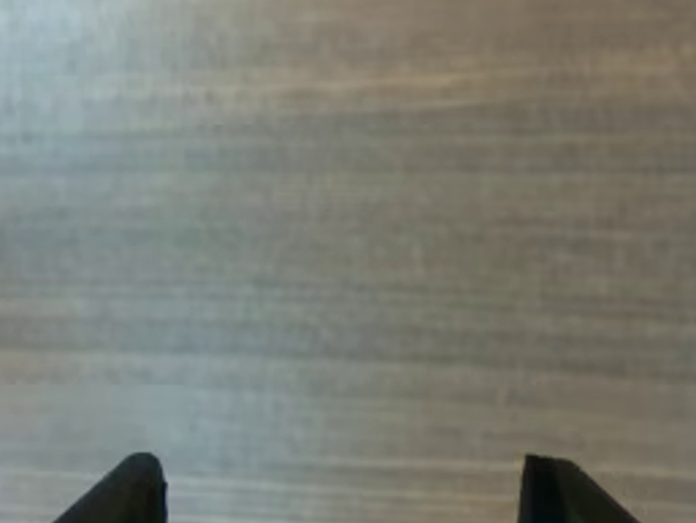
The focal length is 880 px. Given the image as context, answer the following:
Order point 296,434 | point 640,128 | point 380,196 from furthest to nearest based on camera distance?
point 296,434 → point 380,196 → point 640,128

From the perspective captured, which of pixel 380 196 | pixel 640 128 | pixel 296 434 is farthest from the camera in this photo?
pixel 296 434

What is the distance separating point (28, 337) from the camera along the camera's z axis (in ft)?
1.041

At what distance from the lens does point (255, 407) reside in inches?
12.06

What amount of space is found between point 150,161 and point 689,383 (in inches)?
7.21

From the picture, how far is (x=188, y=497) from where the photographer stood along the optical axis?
324mm

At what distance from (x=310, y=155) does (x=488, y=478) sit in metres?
0.121

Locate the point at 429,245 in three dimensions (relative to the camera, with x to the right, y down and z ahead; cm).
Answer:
(2.5, -0.5, 27.5)

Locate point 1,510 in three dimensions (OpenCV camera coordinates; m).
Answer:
(-0.132, 0.094, 0.345)

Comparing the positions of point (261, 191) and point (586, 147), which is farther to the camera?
point (261, 191)

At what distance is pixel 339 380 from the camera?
0.972 feet

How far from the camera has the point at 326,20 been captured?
0.851 ft

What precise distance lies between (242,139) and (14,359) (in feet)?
0.400

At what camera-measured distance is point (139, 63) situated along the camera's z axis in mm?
276

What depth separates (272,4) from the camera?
0.858ft

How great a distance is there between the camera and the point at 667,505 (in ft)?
0.937

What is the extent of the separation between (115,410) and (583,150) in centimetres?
18.5

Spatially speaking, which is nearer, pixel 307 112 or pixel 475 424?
pixel 307 112

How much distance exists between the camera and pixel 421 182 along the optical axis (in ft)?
0.883

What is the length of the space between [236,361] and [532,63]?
13.9 centimetres

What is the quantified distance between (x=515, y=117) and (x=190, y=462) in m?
0.166

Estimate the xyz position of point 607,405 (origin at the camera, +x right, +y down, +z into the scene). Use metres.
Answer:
(0.081, 0.044, 0.279)

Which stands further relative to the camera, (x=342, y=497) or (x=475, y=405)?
(x=342, y=497)
